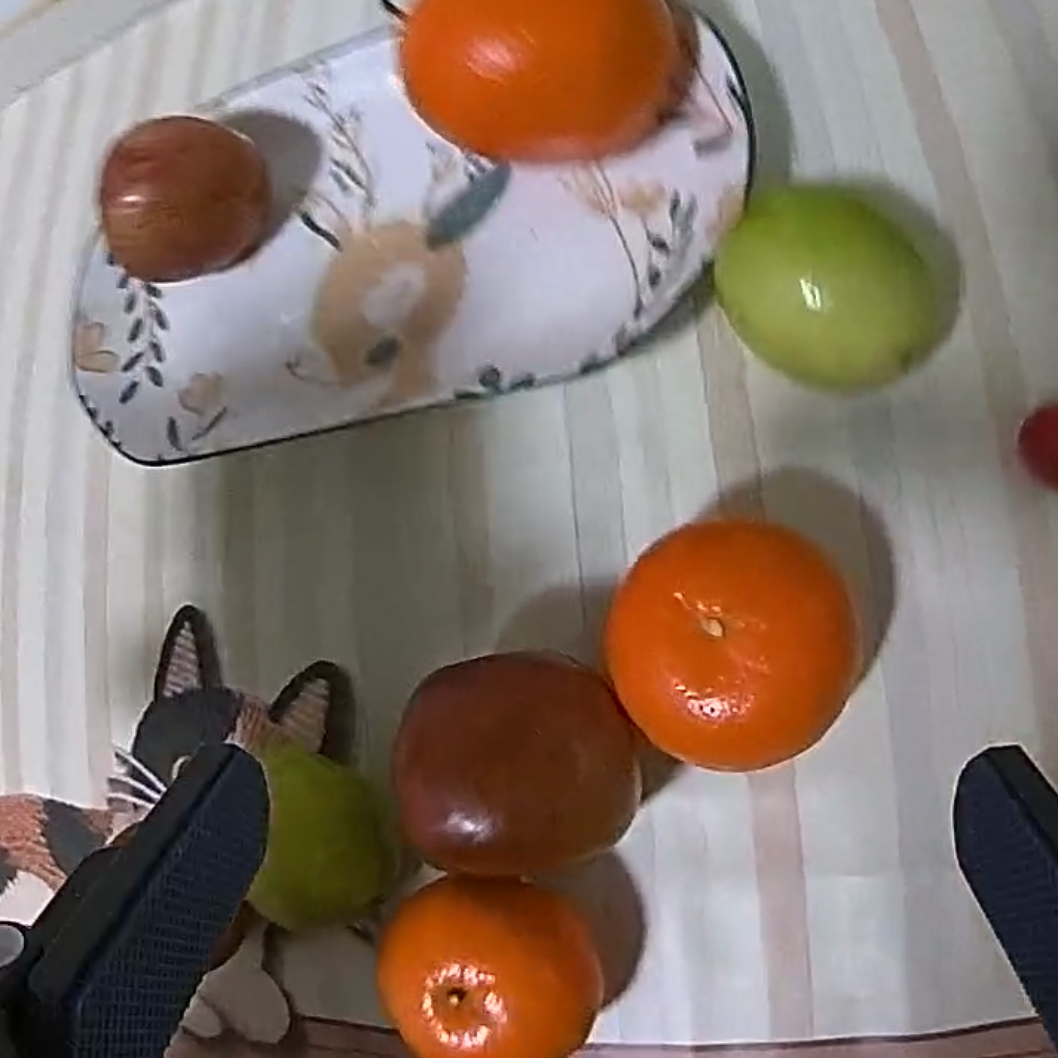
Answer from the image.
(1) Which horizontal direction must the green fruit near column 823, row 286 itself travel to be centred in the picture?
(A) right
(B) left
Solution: B
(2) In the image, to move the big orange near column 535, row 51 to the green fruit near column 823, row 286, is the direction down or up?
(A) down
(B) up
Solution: A
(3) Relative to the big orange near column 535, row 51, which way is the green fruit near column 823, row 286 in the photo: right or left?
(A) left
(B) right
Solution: B
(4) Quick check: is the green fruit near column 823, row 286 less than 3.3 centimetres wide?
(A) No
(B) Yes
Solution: A
